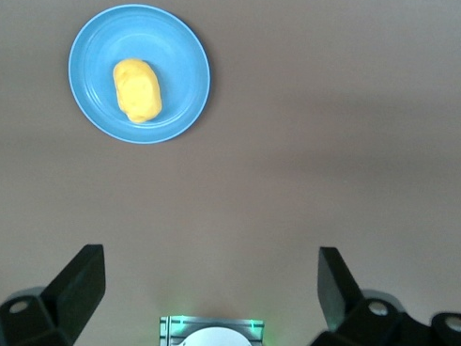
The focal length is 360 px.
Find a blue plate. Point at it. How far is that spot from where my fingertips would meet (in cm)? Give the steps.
Where the fingertips would meet: pixel (215, 255), depth: about 16.4 cm
Blue plate: pixel (133, 31), depth: about 50.9 cm
Ahead = object depth - fingertip depth = 50.9 - 16.4 = 34.5 cm
Right of the fingertips: about -13.7 cm
Down from the fingertips: about -18.8 cm
Straight-line distance = sqrt(ahead^2 + right^2 + down^2) = sqrt(34.5^2 + (-13.7)^2 + (-18.8)^2) = 41.6 cm
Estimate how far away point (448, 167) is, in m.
0.590
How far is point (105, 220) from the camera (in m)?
0.602
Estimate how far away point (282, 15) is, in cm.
51.4
